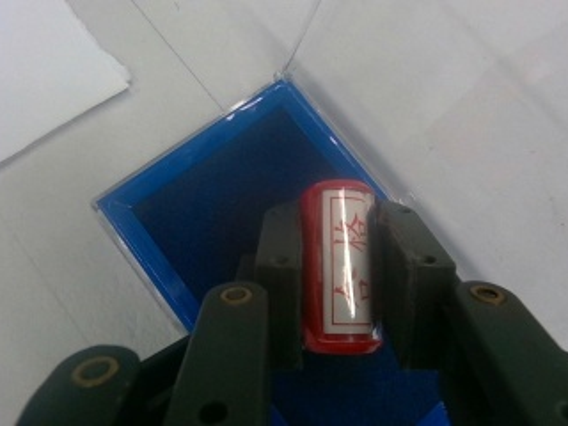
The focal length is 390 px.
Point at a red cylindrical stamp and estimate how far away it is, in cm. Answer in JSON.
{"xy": [341, 332], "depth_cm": 8.4}
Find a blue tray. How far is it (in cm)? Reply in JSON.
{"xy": [185, 210], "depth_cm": 13.4}
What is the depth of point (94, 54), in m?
0.160
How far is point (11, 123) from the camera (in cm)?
15.0
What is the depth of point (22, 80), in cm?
15.4
